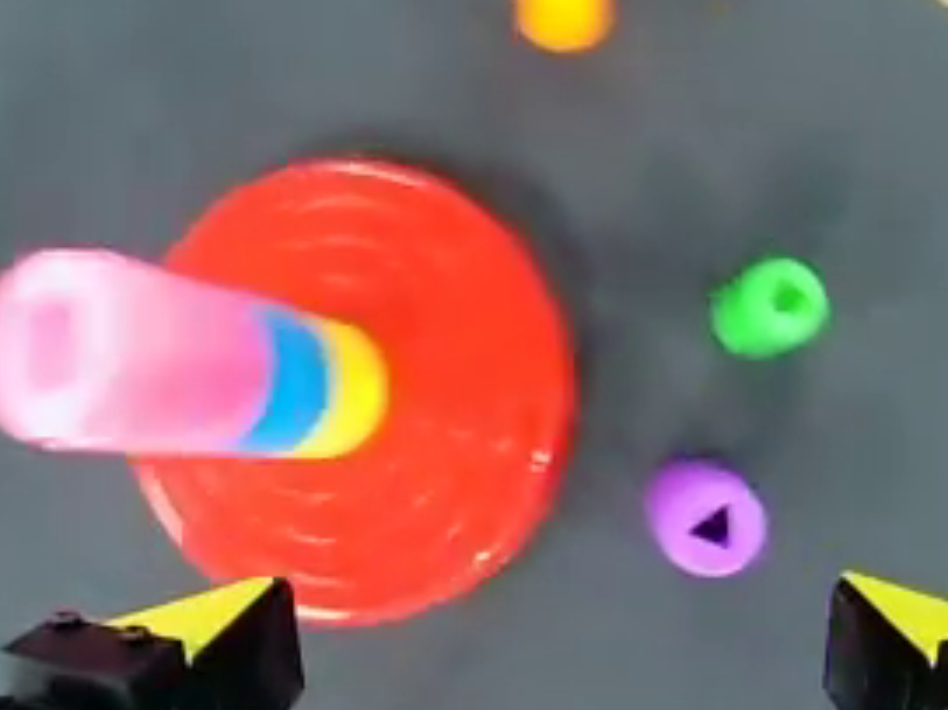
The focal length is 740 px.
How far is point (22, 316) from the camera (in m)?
0.10
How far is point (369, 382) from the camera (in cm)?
23.1
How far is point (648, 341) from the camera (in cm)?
27.1
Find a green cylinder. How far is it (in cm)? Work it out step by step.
Location: (774, 309)
Edges: (749, 271), (790, 353)
Apparent size = sqrt((790 - 749)^2 + (353 - 271)^2) = 92 px
True size ≈ 2.9 cm
Depth = focal length * true size / apparent size = 740 * 2.9 / 92 = 23.3 cm
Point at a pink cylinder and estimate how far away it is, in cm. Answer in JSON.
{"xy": [106, 355], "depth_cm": 10.7}
